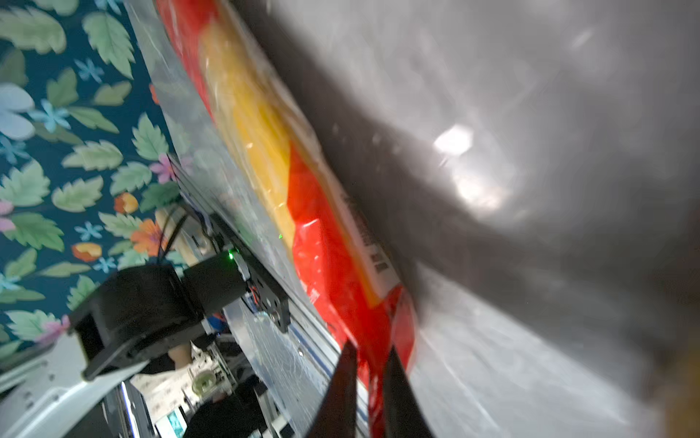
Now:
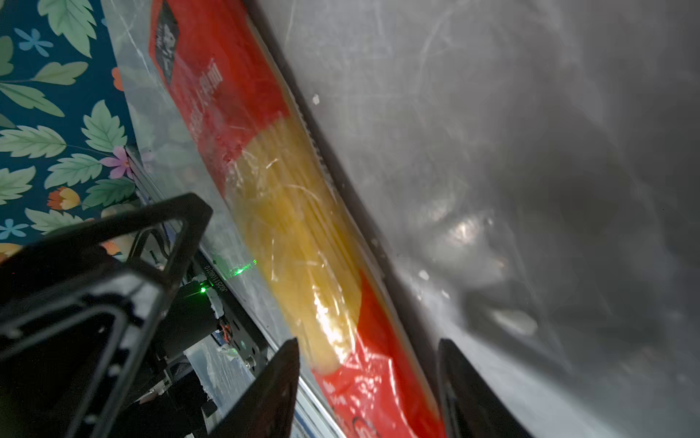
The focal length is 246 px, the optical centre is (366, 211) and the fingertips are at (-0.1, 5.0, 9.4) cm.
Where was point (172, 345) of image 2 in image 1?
[208, 303]
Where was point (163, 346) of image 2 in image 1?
[198, 300]
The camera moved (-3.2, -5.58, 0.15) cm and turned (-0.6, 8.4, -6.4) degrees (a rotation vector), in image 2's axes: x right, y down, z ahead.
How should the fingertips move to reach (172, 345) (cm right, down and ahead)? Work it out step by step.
Match in image 1: (208, 303)
Lens distortion: small
Corrected for the turn = (208, 303) rotated by (0.6, -8.4, 6.4) degrees = (141, 288)
Disparity in y = 288 - 345 = -57 px
Pixels from centre = 288 - 211 = 77 px
Depth = (focal length * move down - pixels from centre * move ahead) / disparity = (246 * (-5.58) - 77 * 0.15) / (-57) = (-1372.68 - 11.55) / (-57) = -1384.23 / (-57) = 24.3 cm
Right of the camera: about -19.3 cm
Down from the camera: about 12.5 cm
Offset = (right, down, depth) - fingertips = (-19.3, 12.5, 24.3) - (-0.1, 5.0, 9.4) = (-19.2, 7.5, 14.9) cm
Between the fingers? no
